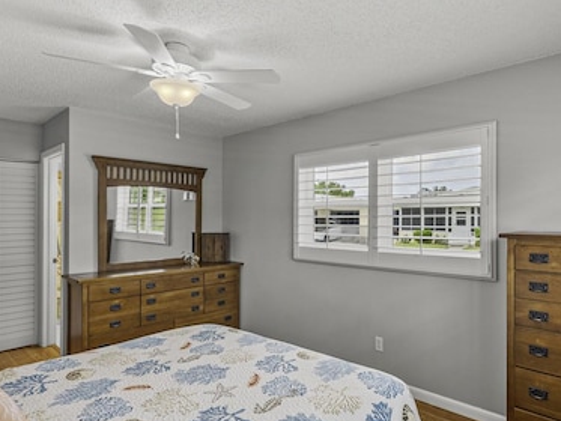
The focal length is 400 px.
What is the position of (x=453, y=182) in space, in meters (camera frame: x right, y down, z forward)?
(1.31, -0.20, 2.87)

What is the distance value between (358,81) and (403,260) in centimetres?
145

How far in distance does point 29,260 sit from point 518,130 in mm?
5075

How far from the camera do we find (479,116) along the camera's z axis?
2.76 m

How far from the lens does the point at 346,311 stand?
3645 millimetres

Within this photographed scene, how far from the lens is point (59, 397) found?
182 cm

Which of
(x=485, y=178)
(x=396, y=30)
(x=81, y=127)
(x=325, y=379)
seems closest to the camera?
(x=325, y=379)

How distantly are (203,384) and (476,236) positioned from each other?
2030 millimetres

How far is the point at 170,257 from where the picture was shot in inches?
189

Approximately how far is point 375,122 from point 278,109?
946mm

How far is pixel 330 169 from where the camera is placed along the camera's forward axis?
12.6 feet

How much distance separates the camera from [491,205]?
2.63 metres

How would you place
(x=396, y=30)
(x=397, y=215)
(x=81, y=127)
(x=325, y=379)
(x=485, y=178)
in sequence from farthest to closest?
(x=81, y=127), (x=397, y=215), (x=485, y=178), (x=396, y=30), (x=325, y=379)

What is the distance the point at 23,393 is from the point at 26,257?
3447 mm

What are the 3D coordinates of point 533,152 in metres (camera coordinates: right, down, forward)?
(1.67, -0.38, 2.45)

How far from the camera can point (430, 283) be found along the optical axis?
9.81 ft

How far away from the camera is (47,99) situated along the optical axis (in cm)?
390

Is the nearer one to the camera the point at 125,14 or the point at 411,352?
the point at 125,14

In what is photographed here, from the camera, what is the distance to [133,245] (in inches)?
177

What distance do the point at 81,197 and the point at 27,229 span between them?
123 centimetres

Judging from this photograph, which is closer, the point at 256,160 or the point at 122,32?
the point at 122,32

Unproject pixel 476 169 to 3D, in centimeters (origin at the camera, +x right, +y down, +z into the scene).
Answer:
(142, -29, 274)

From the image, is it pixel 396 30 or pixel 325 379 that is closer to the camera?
pixel 325 379
